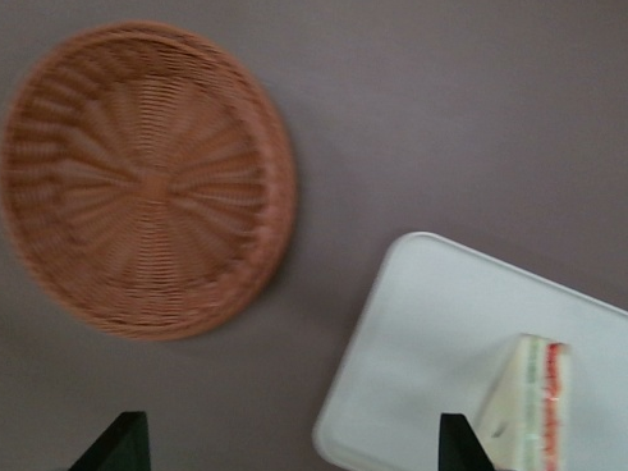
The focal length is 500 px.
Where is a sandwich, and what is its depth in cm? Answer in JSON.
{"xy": [530, 401], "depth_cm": 47.8}
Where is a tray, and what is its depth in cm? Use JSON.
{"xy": [434, 329], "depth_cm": 50.8}
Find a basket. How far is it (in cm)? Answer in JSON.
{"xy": [147, 175], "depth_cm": 50.2}
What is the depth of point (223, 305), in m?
0.476
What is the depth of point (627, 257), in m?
0.480
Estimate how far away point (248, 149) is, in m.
0.487
